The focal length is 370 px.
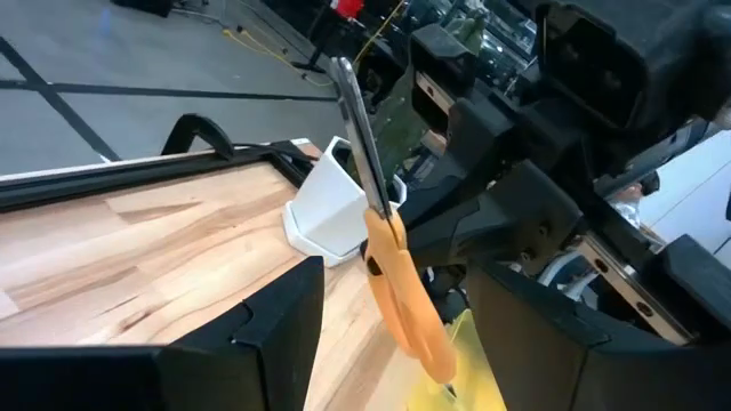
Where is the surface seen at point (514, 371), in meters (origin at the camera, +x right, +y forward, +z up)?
(0.032, 0.080, -0.035)

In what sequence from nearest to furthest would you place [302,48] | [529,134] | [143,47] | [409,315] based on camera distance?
[409,315], [529,134], [143,47], [302,48]

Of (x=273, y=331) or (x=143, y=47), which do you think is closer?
(x=273, y=331)

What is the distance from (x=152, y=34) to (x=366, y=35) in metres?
2.354

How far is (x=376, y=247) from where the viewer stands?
124mm

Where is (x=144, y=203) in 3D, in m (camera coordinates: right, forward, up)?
(-0.256, 0.421, 0.006)

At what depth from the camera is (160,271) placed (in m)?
0.369

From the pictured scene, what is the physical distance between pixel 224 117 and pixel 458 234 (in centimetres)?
268.5

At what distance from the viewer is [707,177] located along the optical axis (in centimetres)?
331.4

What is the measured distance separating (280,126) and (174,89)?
806mm

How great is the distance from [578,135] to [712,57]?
1.71 inches

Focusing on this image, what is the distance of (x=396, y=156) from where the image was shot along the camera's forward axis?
485 millimetres

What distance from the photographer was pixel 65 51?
2.031 metres

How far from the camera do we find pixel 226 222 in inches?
18.89

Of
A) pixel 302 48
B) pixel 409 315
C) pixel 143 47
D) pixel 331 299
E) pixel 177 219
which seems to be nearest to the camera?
pixel 409 315

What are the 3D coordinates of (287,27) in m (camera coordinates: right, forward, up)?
(-1.175, 5.364, 2.643)

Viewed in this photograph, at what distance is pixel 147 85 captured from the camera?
2.277 metres

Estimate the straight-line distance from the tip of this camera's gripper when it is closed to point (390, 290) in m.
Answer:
0.022

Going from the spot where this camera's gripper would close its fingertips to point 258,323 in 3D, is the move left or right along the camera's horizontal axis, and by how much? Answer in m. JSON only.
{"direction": "left", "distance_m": 0.029}

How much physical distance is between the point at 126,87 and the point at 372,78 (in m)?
3.138

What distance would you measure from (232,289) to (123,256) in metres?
0.109

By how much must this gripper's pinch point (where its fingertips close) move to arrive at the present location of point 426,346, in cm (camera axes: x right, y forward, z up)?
(0.9, 1.4, -2.7)

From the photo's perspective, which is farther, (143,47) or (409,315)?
(143,47)

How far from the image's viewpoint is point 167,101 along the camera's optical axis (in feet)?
7.462

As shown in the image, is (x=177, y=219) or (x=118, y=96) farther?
(x=118, y=96)

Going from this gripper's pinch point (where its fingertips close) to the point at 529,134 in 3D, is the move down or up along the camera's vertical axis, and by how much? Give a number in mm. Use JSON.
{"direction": "up", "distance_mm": 51}

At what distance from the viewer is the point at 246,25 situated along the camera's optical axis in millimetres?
4506
